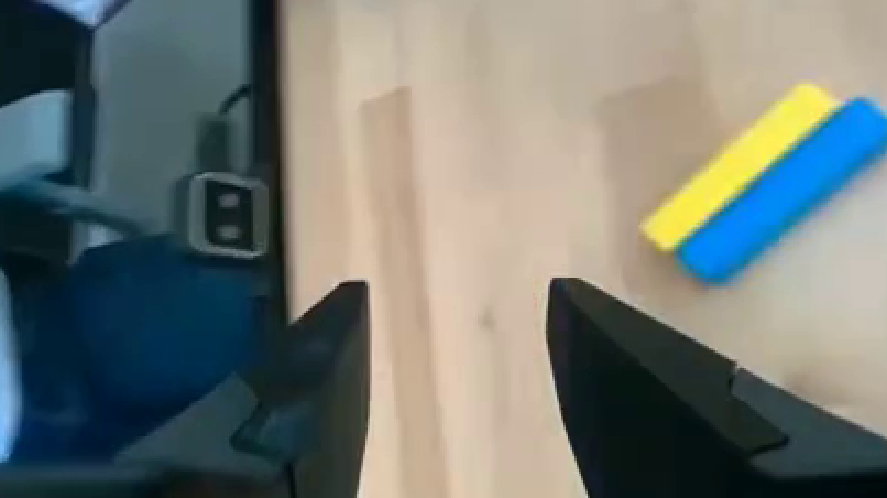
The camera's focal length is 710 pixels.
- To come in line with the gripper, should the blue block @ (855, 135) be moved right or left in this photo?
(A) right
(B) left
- B
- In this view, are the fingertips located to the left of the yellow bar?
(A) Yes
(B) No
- A
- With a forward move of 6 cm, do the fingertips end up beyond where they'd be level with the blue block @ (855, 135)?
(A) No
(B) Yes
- A
